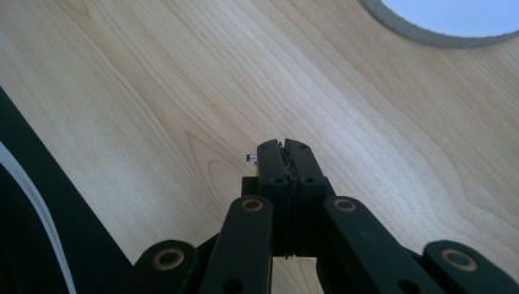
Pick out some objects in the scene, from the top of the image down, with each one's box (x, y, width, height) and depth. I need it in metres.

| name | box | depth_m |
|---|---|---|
| white round foam pad | [360, 0, 159, 48] | 0.188 |
| black mat | [0, 88, 131, 205] | 0.217 |

